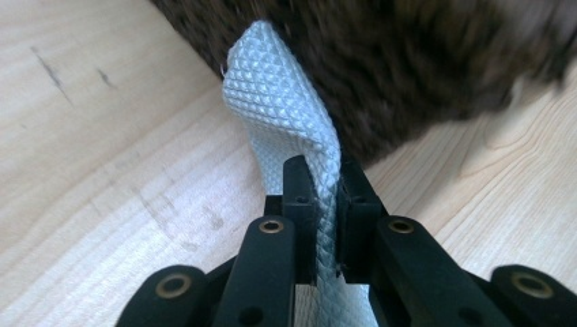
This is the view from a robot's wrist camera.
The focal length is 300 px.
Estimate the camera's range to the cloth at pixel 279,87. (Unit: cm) The camera is 9.1 cm from the cloth at pixel 279,87.
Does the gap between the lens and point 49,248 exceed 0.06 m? yes
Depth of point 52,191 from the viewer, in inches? I'd say 5.5 in.
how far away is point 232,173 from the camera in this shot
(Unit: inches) Point 232,173 sits about 6.0 in away.
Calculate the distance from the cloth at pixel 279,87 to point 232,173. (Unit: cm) Close to 7.2 cm.
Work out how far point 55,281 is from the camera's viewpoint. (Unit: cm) Roughly 12.8 cm.
